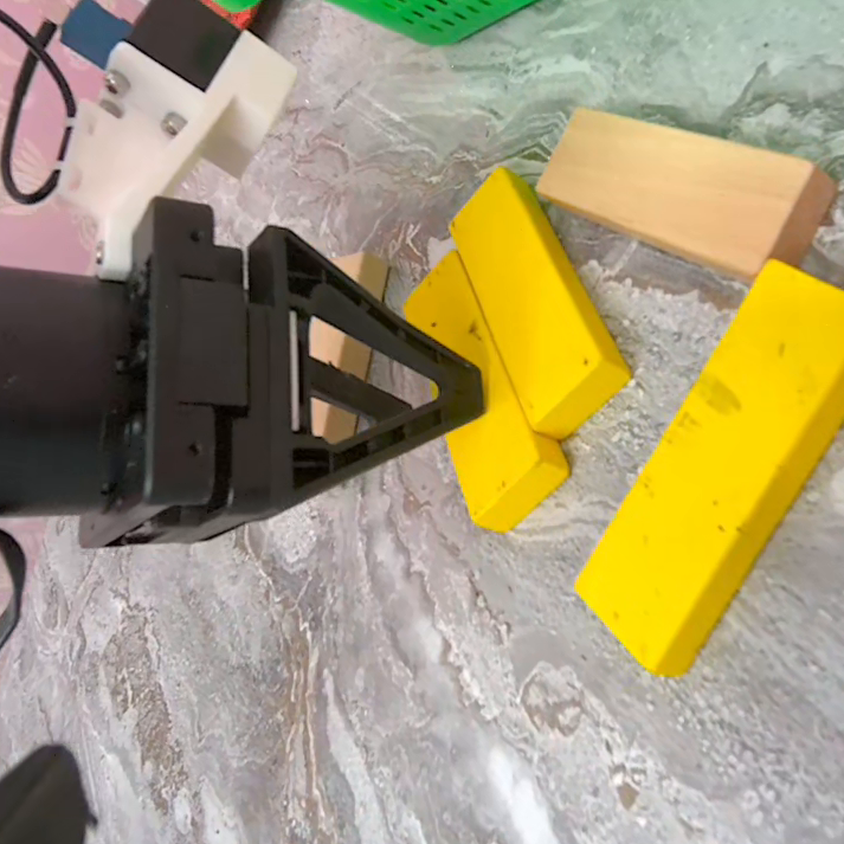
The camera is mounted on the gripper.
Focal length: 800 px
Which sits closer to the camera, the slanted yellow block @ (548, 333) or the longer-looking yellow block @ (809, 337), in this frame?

The longer-looking yellow block.

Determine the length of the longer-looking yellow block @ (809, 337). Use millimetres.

About 89 mm.

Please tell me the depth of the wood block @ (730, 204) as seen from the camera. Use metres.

About 0.203 m.

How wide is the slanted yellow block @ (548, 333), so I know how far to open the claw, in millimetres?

About 33 mm.

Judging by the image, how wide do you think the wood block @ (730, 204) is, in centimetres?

About 3.1 cm.

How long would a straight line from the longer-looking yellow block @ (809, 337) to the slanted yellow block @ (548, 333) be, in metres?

About 0.079 m.

